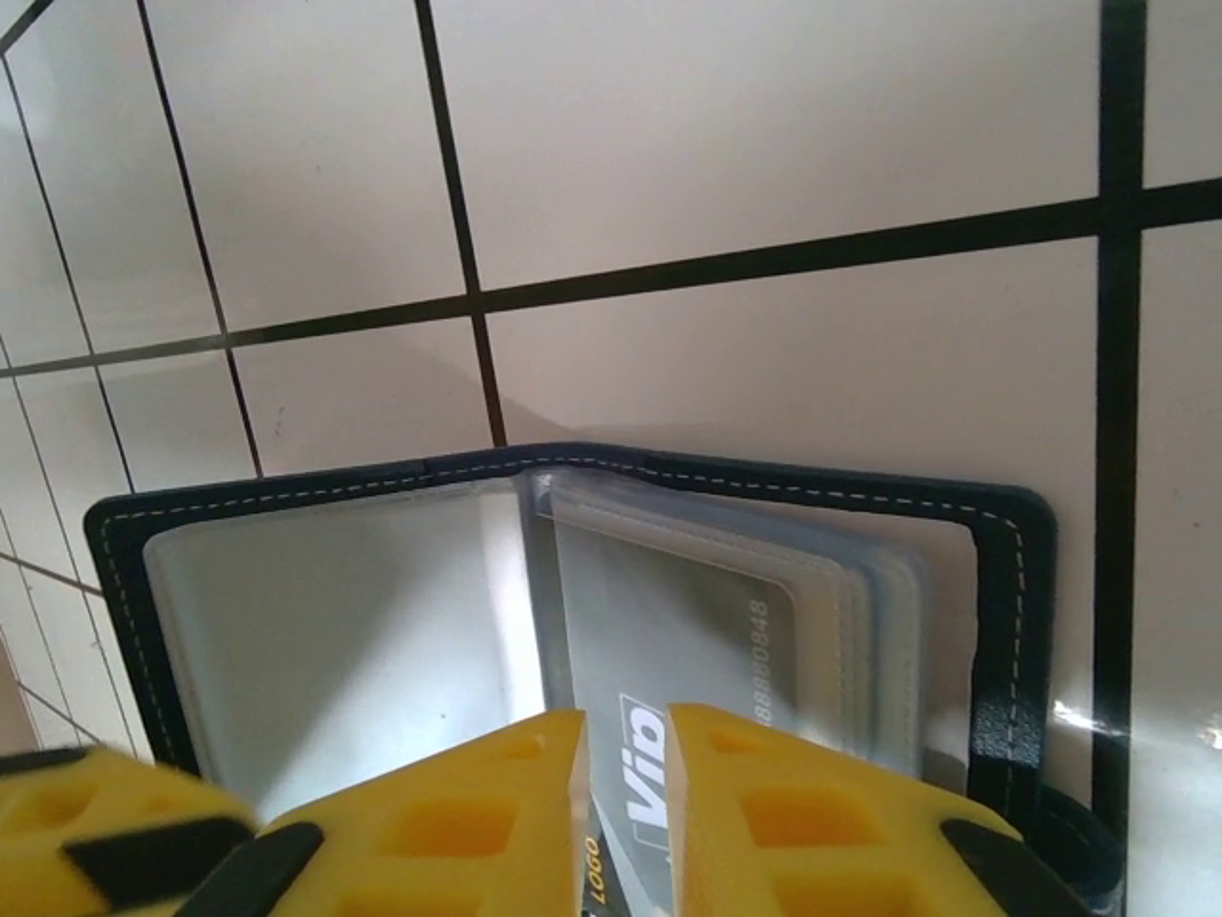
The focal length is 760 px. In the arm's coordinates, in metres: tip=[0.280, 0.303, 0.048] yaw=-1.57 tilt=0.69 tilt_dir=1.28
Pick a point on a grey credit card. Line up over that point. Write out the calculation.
Grey credit card: at (726, 640)
Spot straight below the gripper: (728, 661)
Offset right in the picture ≈ 0.000 m
Offset up in the picture ≈ 0.003 m
Picture right, in the arm's axes = (cos(yaw), sin(yaw)) = (cos(-1.57), sin(-1.57)) = (0.001, -1.000)
Picture up, in the arm's axes = (-sin(yaw), cos(yaw)) = (1.000, 0.001)
Move = offset right · picture right + offset up · picture up = 0.000 · (0.001, -1.000) + 0.003 · (1.000, 0.001) = (0.003, 0.000) m
Goal = tip + move = (0.280, 0.303) + (0.003, 0.000) = (0.283, 0.303) m
Length of the move = √(0.003² + 0.000²) = 0.003 m
Already lined up (within 0.02 m)? 0.003 < 0.02, so yes
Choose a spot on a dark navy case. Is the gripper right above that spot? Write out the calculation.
Dark navy case: at (1012, 612)
Spot straight below the gripper: (728, 661)
Offset right in the picture ≈ 0.035 m
Offset up in the picture ≈ 0.014 m
Picture right, in the arm's axes = (cos(yaw), sin(yaw)) = (cos(-1.57), sin(-1.57)) = (0.001, -1.000)
Picture up, in the arm's axes = (-sin(yaw), cos(yaw)) = (1.000, 0.001)
Move = offset right · picture right + offset up · picture up = 0.035 · (0.001, -1.000) + 0.014 · (1.000, 0.001) = (0.014, -0.035) m
Goal = tip + move = (0.280, 0.303) + (0.014, -0.035) = (0.294, 0.268) m
Length of the move = √(0.014² + (-0.035)²) = 0.038 m
Lined up (within 0.02 m)? 0.038 ≥ 0.02, so no
